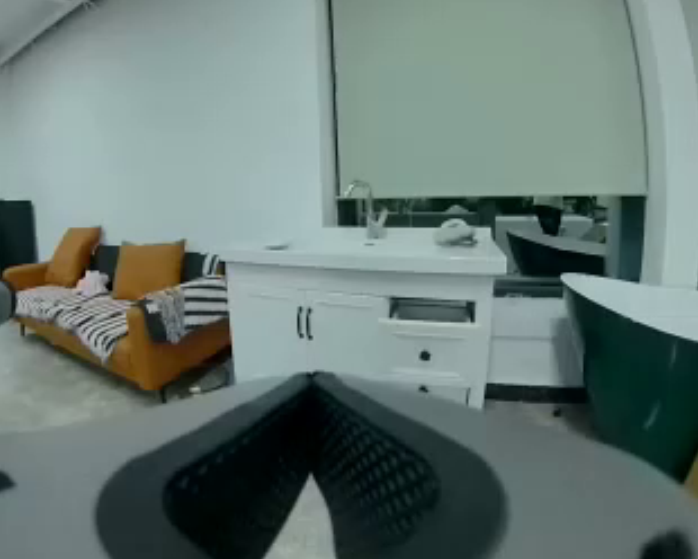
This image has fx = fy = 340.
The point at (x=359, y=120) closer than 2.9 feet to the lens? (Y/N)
N

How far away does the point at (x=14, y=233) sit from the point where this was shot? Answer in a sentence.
The camera depth at the point at (x=14, y=233) is 8 feet.

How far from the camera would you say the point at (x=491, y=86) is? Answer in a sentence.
The distance from the camera to the point at (x=491, y=86) is 5 feet.

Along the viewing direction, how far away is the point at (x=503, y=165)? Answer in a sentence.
The distance from the camera to the point at (x=503, y=165) is 5 feet.

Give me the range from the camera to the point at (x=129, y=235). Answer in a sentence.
Along the camera's viewing axis, the point at (x=129, y=235) is 7 feet out.

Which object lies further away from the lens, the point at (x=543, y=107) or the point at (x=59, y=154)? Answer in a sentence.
Comparing how far the point at (x=543, y=107) and the point at (x=59, y=154) are from the camera, the farther is the point at (x=59, y=154).

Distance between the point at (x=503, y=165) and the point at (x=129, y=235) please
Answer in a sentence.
As the crow flies, the point at (x=503, y=165) to the point at (x=129, y=235) is 8 feet.

